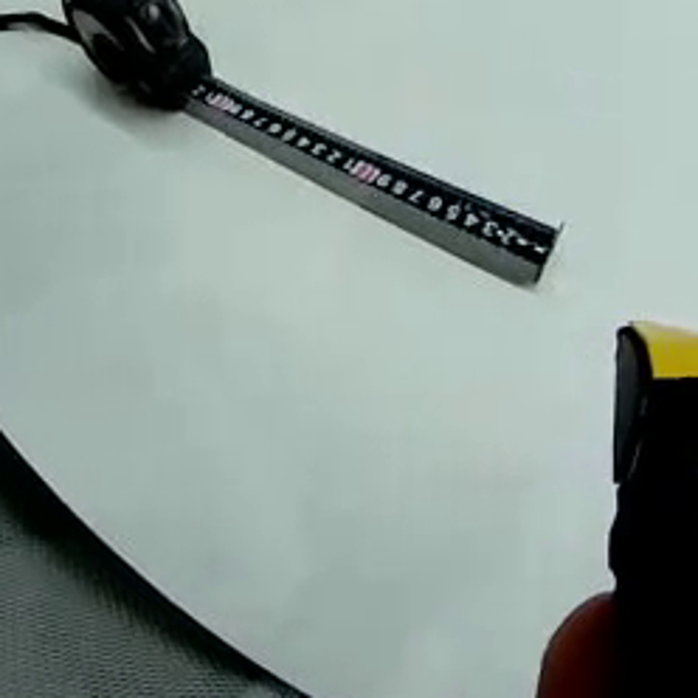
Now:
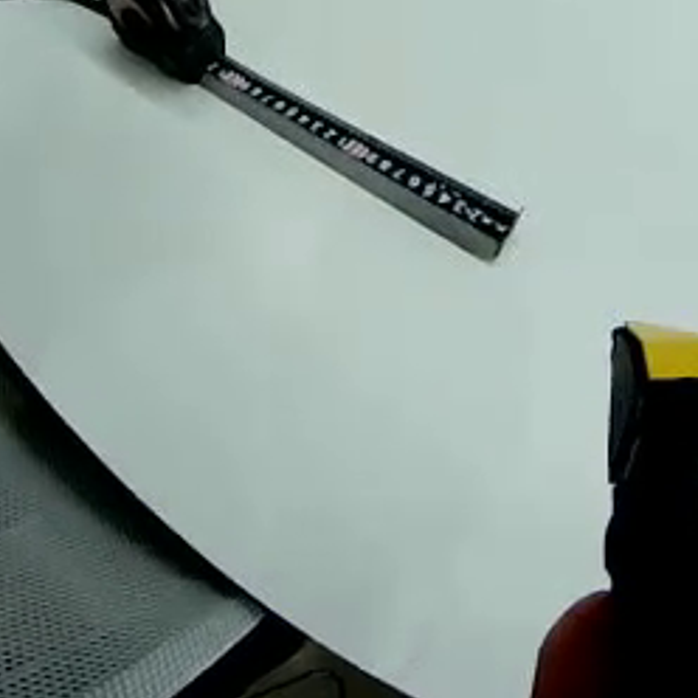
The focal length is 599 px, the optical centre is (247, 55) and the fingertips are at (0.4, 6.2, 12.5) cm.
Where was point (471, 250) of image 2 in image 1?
[507, 276]
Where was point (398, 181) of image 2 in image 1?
[415, 204]
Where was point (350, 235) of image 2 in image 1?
[363, 265]
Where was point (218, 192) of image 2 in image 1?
[208, 226]
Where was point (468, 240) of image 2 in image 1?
[503, 266]
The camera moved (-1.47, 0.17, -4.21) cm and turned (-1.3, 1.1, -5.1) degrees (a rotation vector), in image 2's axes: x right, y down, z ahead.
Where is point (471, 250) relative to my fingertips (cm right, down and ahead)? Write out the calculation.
In image 1: (507, 276)
Lens distortion: too large to triangulate
Estimated depth ≈ 29.3 cm
Right of the camera ≈ 12.0 cm
Down from the camera ≈ 10.4 cm
From the fingertips = (right, down, depth) - fingertips = (12.0, 10.4, 29.3) - (0.4, 6.2, 12.5) = (11.6, 4.2, 16.8) cm
Is that point where the fingertips would close? no
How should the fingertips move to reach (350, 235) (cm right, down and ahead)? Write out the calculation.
In image 1: (363, 265)
Lens distortion: too large to triangulate
Estimated depth ≈ 31.4 cm
Right of the camera ≈ 5.6 cm
Down from the camera ≈ 9.8 cm
From the fingertips = (right, down, depth) - fingertips = (5.6, 9.8, 31.4) - (0.4, 6.2, 12.5) = (5.2, 3.6, 18.9) cm
Is that point where the fingertips would close? no
